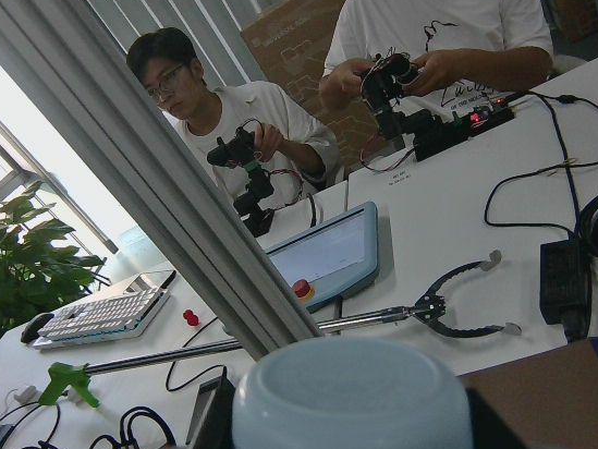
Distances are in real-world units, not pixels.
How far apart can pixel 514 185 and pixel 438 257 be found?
177 millimetres

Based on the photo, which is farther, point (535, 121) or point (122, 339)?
point (122, 339)

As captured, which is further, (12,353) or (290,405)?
(12,353)

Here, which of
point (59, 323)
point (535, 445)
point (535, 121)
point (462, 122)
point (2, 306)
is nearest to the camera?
point (535, 445)

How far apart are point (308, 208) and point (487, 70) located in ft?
1.737

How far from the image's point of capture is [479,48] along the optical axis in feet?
4.104

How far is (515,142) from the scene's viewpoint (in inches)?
34.95

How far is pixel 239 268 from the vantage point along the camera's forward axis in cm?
40.7

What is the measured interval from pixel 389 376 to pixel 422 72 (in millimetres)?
1120

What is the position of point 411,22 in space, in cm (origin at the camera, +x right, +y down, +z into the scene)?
(28.7, -51.7, 129.7)

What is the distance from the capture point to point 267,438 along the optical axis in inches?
4.25

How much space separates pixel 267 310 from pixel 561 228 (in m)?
0.453

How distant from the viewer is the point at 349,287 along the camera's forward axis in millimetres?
772

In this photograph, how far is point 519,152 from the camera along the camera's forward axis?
861mm

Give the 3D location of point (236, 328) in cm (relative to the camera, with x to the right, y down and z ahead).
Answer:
(-5.4, 9.0, 44.0)

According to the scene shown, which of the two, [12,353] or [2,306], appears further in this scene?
[2,306]

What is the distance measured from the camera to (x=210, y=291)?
1.379 feet

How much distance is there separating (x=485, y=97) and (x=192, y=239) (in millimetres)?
1028

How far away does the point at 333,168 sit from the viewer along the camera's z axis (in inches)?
60.15

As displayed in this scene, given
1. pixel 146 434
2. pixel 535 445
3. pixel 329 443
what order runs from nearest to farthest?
1. pixel 329 443
2. pixel 535 445
3. pixel 146 434

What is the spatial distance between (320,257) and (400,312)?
233 millimetres

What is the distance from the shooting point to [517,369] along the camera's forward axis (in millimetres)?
454

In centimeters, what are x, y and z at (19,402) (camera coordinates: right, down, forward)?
(-61.7, 39.3, 112.0)
